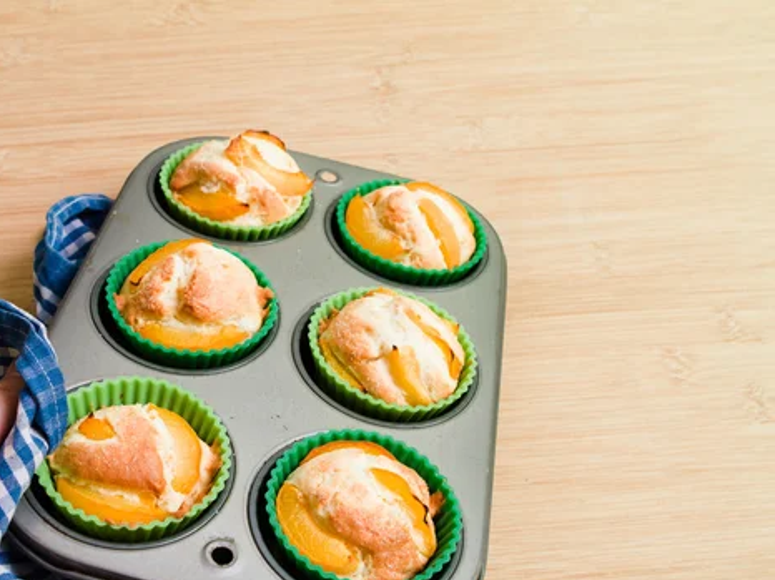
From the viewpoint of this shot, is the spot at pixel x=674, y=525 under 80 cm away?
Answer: yes
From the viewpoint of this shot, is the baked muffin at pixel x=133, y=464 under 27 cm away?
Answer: no
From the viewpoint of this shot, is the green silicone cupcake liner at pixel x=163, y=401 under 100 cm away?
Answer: yes
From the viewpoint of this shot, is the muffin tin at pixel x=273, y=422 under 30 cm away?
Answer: no
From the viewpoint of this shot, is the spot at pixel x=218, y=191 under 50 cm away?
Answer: no
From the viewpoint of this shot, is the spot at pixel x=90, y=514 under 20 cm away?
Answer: no
